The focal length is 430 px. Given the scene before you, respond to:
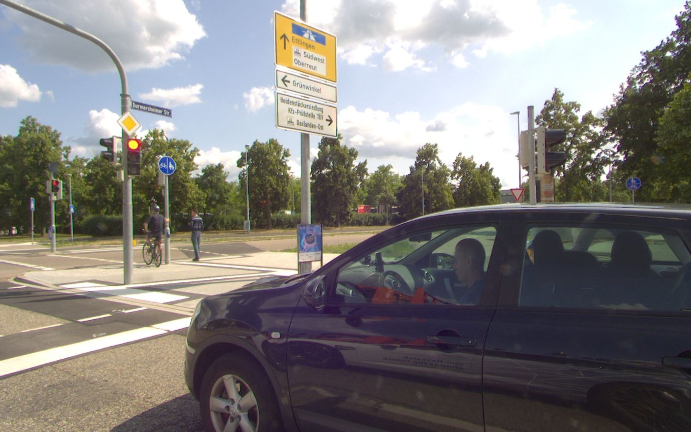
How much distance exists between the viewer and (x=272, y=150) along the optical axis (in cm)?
4556

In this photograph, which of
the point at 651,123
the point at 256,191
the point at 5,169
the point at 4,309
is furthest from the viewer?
the point at 5,169

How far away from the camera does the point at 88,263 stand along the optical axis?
571 inches

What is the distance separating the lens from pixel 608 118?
32.7 m

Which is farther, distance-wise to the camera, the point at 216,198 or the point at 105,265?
the point at 216,198

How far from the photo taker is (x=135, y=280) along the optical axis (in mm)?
10409

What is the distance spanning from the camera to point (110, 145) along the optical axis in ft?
31.7

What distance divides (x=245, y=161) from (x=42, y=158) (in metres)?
22.4

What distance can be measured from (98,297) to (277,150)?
39275 mm

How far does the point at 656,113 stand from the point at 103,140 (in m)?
38.0

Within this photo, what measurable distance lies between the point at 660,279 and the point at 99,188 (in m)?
56.1

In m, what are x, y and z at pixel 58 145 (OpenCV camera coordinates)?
(-34.00, -7.97, 51.60)

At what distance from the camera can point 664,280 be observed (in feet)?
8.89

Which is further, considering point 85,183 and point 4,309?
point 85,183

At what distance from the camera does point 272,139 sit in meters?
48.2

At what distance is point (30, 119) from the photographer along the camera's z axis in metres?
49.9

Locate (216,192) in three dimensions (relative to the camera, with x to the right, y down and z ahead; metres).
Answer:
(-14.25, -2.55, 47.86)

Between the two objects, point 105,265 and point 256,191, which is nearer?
point 105,265

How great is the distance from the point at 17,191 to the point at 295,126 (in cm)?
5135

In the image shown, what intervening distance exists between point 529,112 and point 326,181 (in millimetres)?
44971

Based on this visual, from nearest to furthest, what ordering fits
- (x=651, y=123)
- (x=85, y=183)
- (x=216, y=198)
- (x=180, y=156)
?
(x=651, y=123) → (x=180, y=156) → (x=216, y=198) → (x=85, y=183)

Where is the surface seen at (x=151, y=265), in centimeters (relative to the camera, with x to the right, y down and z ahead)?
(-609, 150, 1361)

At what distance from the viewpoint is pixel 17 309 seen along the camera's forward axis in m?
7.31
